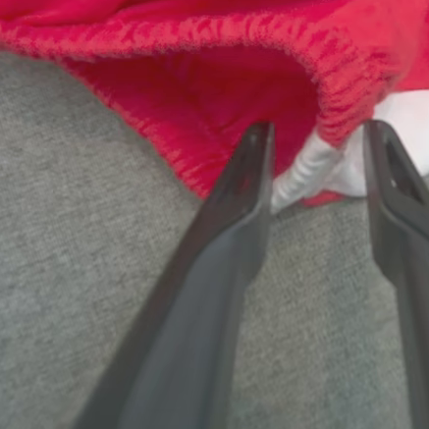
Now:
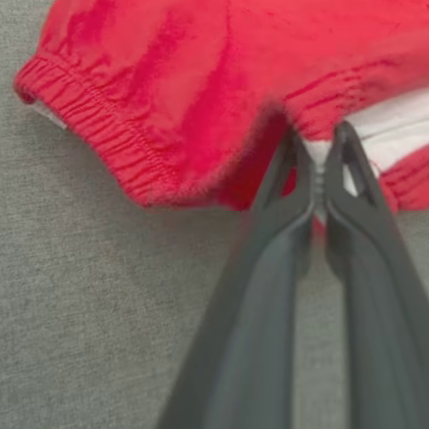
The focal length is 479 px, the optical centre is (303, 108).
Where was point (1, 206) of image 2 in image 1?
out of view
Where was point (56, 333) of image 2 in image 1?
[71, 383]
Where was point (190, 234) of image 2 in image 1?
hidden
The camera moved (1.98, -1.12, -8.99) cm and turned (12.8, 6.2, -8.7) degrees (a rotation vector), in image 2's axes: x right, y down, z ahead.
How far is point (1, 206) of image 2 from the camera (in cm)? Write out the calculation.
In image 1: out of view, so can't triangulate
Depth ≈ 18.0 cm
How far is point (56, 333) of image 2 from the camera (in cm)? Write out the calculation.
In image 1: (71, 383)
Lens distortion: too large to triangulate
Depth ≈ 16.8 cm
